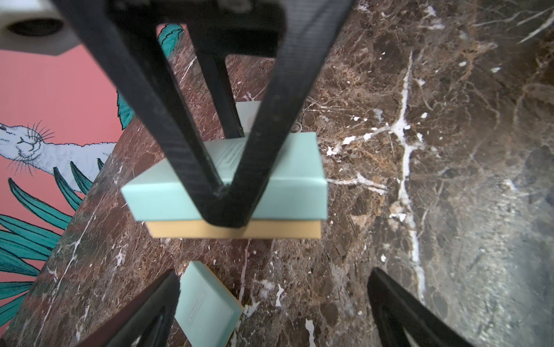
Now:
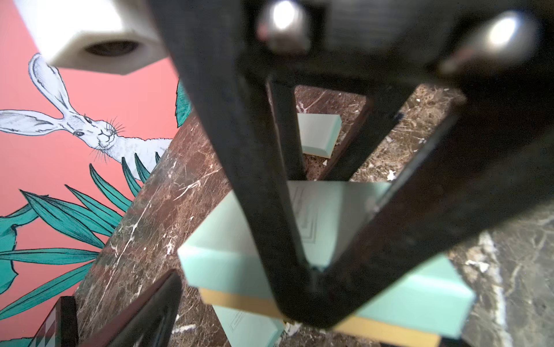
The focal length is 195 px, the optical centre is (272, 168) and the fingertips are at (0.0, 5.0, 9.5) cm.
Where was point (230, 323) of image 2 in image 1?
[187, 318]
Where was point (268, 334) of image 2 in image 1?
[224, 319]
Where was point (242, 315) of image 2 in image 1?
[198, 306]
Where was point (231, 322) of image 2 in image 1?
[188, 317]
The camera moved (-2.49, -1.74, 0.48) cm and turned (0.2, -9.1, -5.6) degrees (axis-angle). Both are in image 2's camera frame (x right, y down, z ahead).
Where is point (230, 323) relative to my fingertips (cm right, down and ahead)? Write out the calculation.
Same point in image 1: (187, 318)
Lens distortion: small
Without the rotation = (187, 318) rotated by (-0.2, 9.1, 5.6) degrees = (208, 303)
Shift in x = 208 - 230 = -22 px
Pixels from centre = 208 - 272 = -64 px
Depth = (focal length · move right - pixels from centre · move ahead) / shift = (195 · (-2.49) - (-64) · 0.48) / (-22) = (-485.55 - (-30.72)) / (-22) = -454.83 / (-22) = 20.7 cm
Right of the camera ≈ -4.4 cm
Down from the camera ≈ 15.4 cm
Offset = (right, down, depth) - fingertips = (-4.4, 15.4, 20.7) - (0.0, 5.0, 9.5) = (-4.4, 10.4, 11.2) cm
Between the fingers? no
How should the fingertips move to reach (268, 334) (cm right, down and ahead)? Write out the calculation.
Same point in image 1: (224, 319)
Lens distortion: small
Without the rotation = (224, 319) rotated by (-0.2, 9.1, 5.6) degrees = (242, 312)
Shift in x = 242 - 268 = -26 px
Pixels from centre = 242 - 272 = -30 px
Depth = (focal length · move right - pixels from centre · move ahead) / shift = (195 · (-2.49) - (-30) · 0.48) / (-26) = (-485.55 - (-14.4)) / (-26) = -471.15 / (-26) = 18.1 cm
Right of the camera ≈ -0.3 cm
Down from the camera ≈ 14.5 cm
Offset = (right, down, depth) - fingertips = (-0.3, 14.5, 18.1) - (0.0, 5.0, 9.5) = (-0.3, 9.5, 8.6) cm
Between the fingers? no
